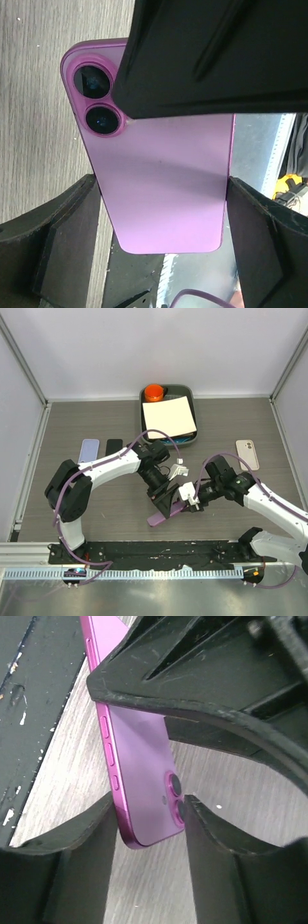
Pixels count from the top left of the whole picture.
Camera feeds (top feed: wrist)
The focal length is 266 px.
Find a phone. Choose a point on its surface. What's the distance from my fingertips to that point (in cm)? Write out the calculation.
Where the fingertips would meet: at (164, 180), depth ≈ 14.9 cm
Phone: at (163, 160), depth ≈ 13.0 cm
Ahead = object depth - fingertip depth = 13.0 - 14.9 = -1.9 cm
Right of the fingertips ≈ 0.0 cm
Down from the fingertips ≈ -1.2 cm
Distance = √(ahead² + right² + down²) = √((-1.9)² + 0.0² + (-1.2)²) = 2.2 cm
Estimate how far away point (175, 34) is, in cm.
7.2
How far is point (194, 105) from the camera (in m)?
0.077
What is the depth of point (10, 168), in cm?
18.7
